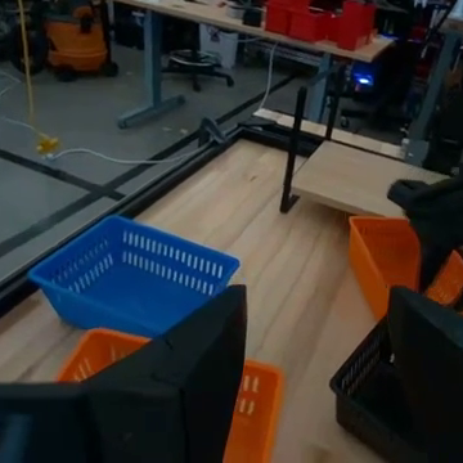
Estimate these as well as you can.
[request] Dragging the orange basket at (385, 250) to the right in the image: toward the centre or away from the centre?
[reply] away from the centre
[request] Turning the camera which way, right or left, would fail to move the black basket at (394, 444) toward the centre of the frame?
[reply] left
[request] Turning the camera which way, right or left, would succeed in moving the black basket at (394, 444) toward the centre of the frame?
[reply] right
